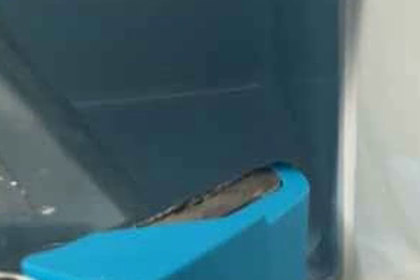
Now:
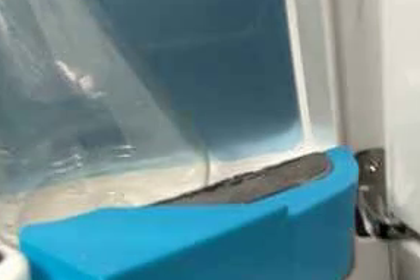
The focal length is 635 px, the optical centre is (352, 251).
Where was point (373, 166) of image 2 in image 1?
out of view
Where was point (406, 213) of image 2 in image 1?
out of view
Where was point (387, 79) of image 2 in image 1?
out of view
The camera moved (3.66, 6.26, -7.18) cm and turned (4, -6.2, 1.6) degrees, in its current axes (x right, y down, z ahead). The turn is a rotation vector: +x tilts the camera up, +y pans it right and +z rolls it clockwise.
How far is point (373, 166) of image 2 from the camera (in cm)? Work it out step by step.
Match in image 1: out of view, so can't triangulate
Depth ≈ 19.1 cm
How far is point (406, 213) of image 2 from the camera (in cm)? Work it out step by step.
Match in image 1: out of view, so can't triangulate
Depth ≈ 18.6 cm
